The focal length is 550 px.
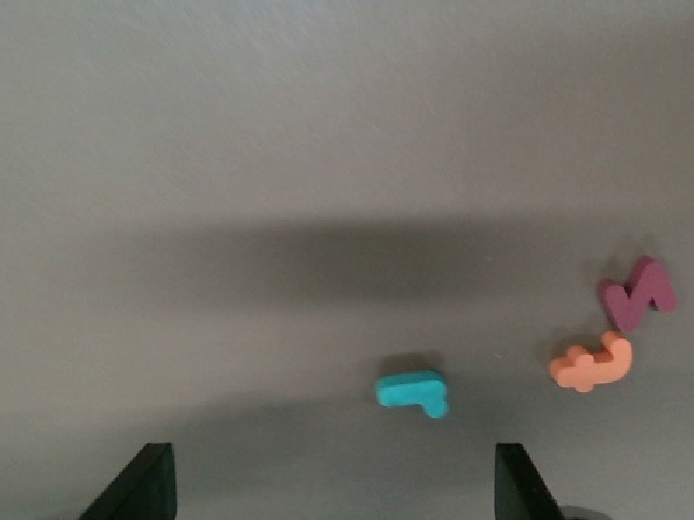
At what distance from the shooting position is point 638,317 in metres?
0.203

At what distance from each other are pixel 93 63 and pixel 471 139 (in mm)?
127

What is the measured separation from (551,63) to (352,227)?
8.9 centimetres

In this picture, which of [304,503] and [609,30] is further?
[304,503]

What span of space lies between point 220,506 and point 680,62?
243 mm

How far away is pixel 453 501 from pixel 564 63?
0.180m

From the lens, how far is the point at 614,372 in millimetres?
209

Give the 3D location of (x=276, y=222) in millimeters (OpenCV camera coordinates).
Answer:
(-24, -13, 192)

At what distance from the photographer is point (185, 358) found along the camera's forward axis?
0.670 ft

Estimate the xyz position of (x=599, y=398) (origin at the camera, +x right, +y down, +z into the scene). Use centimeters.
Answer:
(10.5, 5.8, 22.2)

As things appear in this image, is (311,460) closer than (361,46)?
No

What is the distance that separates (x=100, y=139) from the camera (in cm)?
18.0

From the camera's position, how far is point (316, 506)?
0.227m

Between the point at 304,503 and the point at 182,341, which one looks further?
the point at 304,503

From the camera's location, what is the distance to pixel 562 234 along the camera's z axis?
0.658 ft

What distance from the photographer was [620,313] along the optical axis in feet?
0.663

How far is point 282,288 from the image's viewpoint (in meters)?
0.199
